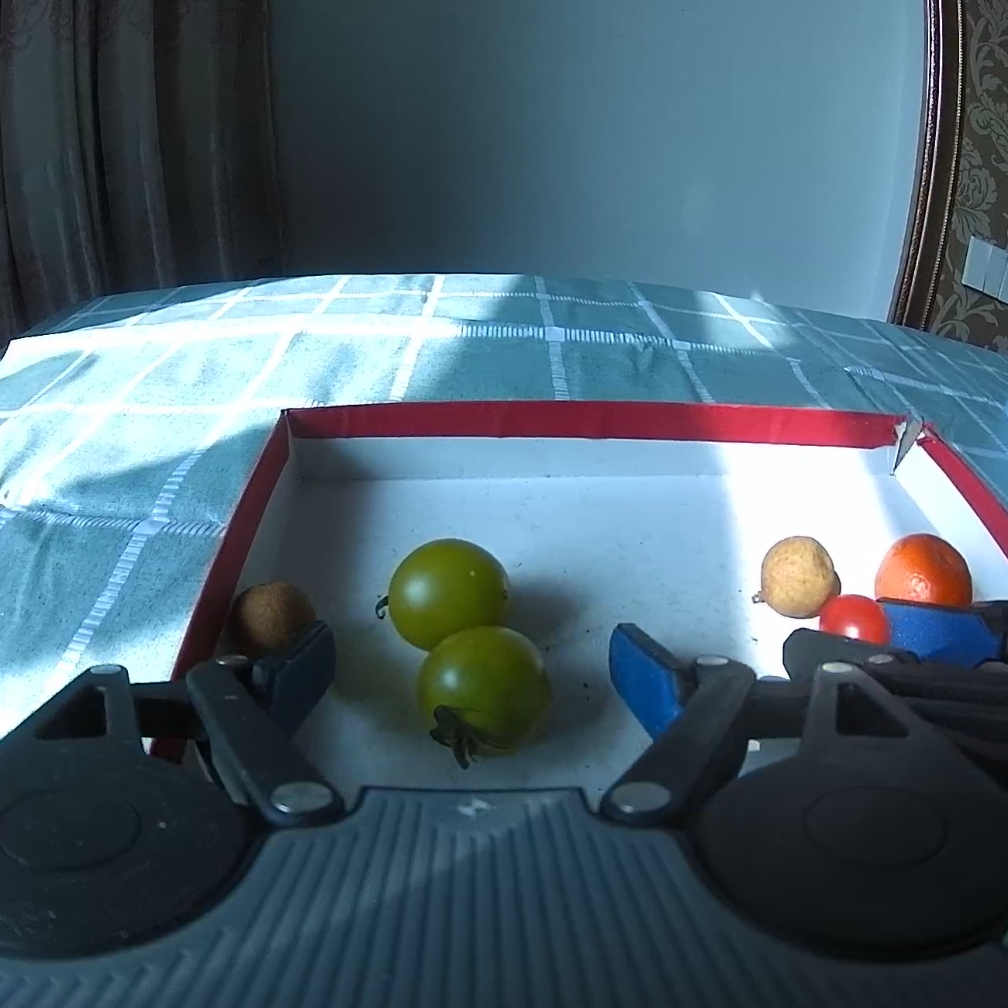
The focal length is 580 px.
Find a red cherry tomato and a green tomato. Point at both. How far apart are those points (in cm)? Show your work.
Red cherry tomato: pixel (857, 617), depth ≈ 15.7 cm
Green tomato: pixel (486, 691), depth ≈ 13.1 cm
Gap in the image plane ≈ 12.4 cm
Depth gap = 15.7 - 13.1 = 2.6 cm
Distance = √(gap in the image plane² + depth gap²) = √(12.4² + 2.6²) = 12.7 cm
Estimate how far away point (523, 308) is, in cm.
43.5
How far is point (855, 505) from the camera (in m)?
0.23
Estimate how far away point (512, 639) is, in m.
0.14
